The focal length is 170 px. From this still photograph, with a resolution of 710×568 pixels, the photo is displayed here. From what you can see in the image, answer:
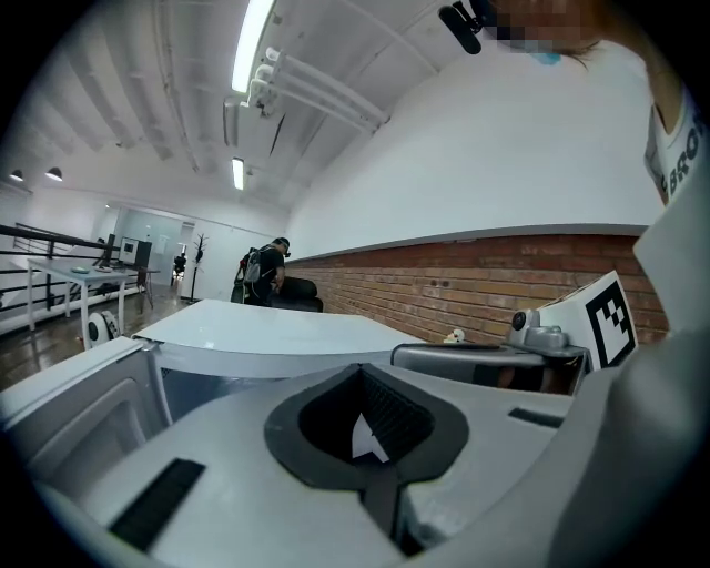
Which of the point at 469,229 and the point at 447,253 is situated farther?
the point at 447,253

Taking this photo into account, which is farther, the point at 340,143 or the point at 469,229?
the point at 340,143

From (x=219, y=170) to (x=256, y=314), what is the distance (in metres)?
4.923

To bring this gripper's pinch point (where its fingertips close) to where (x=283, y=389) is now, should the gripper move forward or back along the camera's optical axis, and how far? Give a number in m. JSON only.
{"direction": "back", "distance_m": 0.041}

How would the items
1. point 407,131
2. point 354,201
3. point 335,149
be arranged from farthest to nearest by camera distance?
1. point 335,149
2. point 354,201
3. point 407,131

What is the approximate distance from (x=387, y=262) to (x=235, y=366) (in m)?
1.160

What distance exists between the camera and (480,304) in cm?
67.4

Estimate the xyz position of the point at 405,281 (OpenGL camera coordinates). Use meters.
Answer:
(0.321, 0.004, -1.066)

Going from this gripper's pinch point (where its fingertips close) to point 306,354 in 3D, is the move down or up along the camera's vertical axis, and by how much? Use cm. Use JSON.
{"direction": "down", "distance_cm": 3.5}

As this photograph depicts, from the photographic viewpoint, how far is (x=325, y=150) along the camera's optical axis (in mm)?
2223

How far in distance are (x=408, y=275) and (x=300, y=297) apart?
931 mm

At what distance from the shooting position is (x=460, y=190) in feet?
2.258

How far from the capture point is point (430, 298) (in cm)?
89.8

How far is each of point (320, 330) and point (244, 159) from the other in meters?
3.504

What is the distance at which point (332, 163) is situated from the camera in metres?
2.348

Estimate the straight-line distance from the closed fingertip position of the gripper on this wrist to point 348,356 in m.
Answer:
0.120

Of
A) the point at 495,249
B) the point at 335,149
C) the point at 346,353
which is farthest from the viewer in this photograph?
the point at 335,149

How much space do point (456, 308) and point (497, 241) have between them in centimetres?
38.7

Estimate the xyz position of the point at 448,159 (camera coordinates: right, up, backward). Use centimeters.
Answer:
(52.1, 69.2, -74.8)

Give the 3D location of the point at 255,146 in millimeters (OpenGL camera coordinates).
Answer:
(-1529, 2059, -1911)

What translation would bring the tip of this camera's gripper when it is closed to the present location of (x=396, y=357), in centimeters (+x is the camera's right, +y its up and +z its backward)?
(2.6, -1.1, -2.3)

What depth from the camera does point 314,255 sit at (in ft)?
6.971

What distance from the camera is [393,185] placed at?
110.3 cm

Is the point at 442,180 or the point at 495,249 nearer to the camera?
the point at 495,249

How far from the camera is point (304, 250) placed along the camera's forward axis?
2.520 m

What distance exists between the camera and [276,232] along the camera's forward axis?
4182mm

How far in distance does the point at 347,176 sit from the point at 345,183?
3.31 inches
